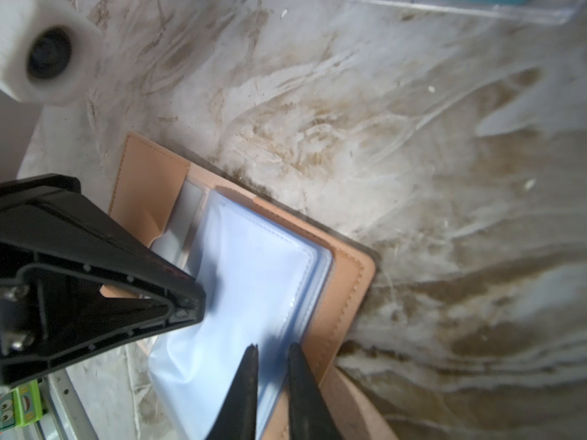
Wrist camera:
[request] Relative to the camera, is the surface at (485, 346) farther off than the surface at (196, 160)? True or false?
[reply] False
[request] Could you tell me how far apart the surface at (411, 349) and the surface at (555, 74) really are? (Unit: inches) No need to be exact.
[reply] 3 inches
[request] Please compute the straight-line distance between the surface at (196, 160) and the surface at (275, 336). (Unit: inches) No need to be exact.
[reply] 4 inches
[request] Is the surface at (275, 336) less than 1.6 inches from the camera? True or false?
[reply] False
